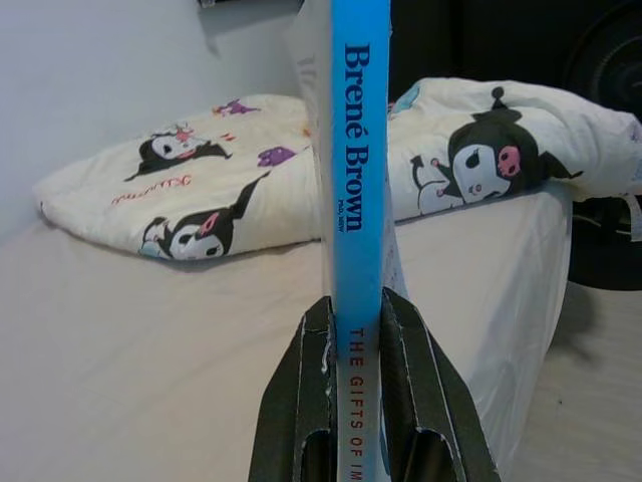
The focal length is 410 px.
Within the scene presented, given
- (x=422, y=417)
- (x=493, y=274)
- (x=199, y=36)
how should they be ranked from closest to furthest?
1. (x=422, y=417)
2. (x=493, y=274)
3. (x=199, y=36)

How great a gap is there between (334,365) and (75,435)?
39.5 centimetres

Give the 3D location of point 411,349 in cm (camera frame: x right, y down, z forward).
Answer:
(1.7, 2.1, 8.1)

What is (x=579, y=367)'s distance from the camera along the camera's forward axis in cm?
87.4

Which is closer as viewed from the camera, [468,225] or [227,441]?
[227,441]

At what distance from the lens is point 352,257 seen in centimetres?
8.8

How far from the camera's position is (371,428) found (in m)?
0.114

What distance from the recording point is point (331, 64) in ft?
0.245

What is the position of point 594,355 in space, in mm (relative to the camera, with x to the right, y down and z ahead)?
(581, 251, 889)

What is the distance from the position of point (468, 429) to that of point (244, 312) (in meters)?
0.433

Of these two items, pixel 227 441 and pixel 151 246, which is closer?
pixel 227 441

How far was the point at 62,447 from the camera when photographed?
1.193ft

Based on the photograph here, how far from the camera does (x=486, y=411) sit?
1.183 feet

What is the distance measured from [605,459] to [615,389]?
0.490 ft

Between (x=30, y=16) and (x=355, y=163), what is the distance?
3.334 ft

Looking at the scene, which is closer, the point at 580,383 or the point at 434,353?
the point at 434,353

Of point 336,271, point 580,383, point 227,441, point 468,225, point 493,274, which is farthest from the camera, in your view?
point 580,383

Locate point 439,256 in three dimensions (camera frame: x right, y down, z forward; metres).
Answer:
(0.140, 0.021, 0.507)

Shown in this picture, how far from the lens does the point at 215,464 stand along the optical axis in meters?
0.309

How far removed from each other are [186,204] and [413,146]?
36.7cm

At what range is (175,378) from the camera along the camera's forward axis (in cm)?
40.4

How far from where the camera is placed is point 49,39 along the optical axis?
0.827 metres
